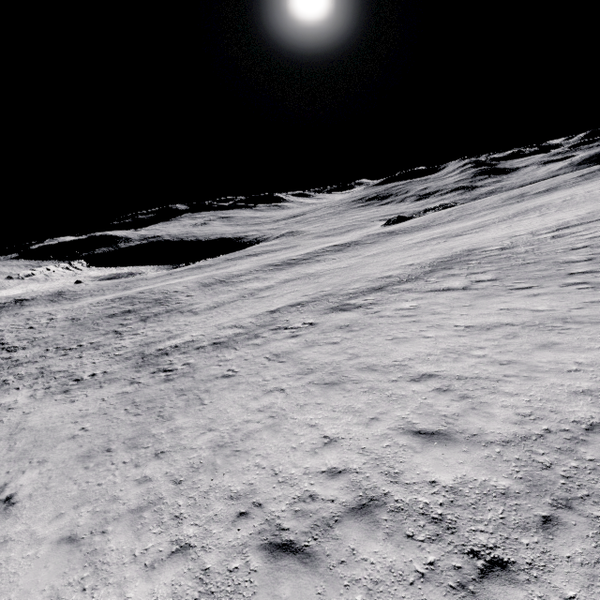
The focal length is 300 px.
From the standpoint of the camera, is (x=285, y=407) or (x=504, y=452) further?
(x=285, y=407)

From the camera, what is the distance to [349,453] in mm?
7602

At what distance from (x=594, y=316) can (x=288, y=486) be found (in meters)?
12.0

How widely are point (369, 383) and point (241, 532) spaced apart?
5.82 meters

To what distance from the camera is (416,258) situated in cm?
2877

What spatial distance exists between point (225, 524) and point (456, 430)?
19.0ft

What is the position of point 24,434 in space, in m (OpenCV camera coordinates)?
(-13.78, 6.74, 15.02)

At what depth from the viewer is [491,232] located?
30906mm

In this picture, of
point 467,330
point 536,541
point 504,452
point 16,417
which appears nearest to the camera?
point 536,541

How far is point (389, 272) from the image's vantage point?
26.0m

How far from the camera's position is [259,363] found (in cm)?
1484

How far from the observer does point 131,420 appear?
12898 mm

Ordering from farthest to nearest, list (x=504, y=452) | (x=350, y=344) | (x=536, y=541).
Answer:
(x=350, y=344) → (x=504, y=452) → (x=536, y=541)

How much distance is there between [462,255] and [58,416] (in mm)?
29358

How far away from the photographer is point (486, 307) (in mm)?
13945

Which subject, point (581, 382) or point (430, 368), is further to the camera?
point (430, 368)

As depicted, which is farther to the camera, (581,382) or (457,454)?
(581,382)

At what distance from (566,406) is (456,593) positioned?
5.29 meters

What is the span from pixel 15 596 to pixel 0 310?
97.1 m

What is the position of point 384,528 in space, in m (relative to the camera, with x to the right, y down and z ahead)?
(1.58, 4.24, 5.58)

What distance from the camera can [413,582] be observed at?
4.67 meters

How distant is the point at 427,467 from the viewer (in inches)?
260

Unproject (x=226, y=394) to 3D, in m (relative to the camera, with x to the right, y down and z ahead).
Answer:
(-3.10, 3.97, 12.64)
